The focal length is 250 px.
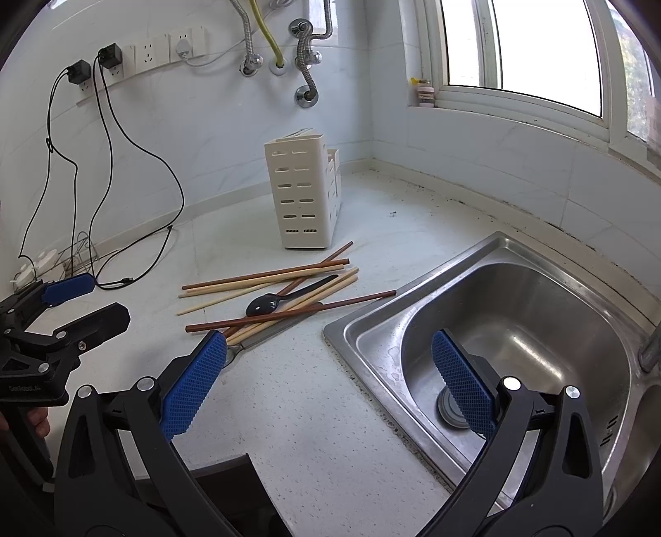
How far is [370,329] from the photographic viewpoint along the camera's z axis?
0.26 m

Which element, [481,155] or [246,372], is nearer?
[246,372]

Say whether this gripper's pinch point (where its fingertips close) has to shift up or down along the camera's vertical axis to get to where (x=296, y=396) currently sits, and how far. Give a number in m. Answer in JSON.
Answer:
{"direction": "down", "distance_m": 0.081}

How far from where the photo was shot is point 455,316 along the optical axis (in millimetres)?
357

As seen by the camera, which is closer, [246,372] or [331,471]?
[331,471]

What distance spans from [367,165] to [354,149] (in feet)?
0.23

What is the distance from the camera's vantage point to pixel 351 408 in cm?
18.5

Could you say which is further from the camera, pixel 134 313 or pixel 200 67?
pixel 200 67

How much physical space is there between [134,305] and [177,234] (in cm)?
23.6

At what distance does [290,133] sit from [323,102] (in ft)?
0.42

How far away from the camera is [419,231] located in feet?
1.38

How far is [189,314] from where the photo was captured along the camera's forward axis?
11.37 inches

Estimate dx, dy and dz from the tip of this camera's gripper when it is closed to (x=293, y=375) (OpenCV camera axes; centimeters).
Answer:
(-3.4, 6.9, 8.8)

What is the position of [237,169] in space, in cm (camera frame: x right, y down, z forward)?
(-22.8, -22.8, 57.7)

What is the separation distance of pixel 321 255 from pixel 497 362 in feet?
1.18

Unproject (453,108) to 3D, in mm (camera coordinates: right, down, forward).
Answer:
(312, -384, 497)

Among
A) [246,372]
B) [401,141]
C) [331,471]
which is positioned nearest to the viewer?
[331,471]

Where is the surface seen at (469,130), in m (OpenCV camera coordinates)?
(0.304, -0.283, 0.438)

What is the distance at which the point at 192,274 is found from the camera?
0.36 m

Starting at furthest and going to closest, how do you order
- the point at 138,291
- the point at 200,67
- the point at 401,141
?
the point at 401,141 > the point at 200,67 > the point at 138,291

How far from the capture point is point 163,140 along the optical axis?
44.3 centimetres

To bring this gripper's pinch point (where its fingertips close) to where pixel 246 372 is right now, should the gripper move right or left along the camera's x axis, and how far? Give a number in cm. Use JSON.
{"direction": "left", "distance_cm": 8.1}

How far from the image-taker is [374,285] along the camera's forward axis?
0.31 m

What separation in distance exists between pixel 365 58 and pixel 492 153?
465mm

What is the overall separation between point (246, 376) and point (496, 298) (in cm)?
40.3

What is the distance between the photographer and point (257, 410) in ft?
0.61

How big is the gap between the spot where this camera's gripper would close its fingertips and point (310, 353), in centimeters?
12.2
